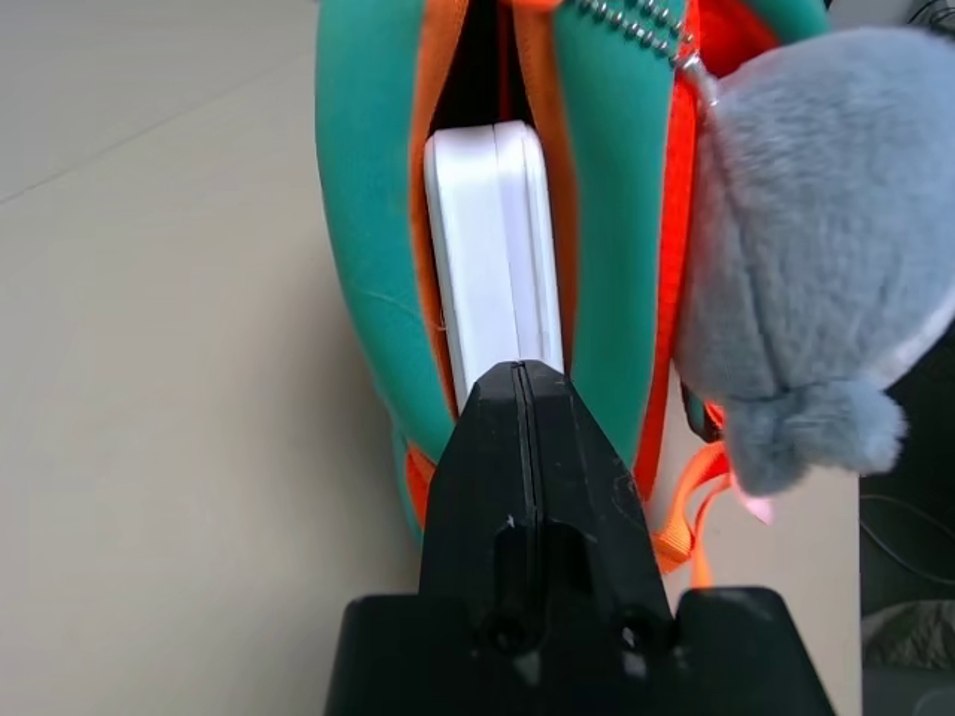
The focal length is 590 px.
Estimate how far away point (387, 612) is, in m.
0.064
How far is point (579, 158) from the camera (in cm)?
13.3
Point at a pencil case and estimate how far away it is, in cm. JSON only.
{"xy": [493, 246], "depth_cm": 14.1}
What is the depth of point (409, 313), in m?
0.146
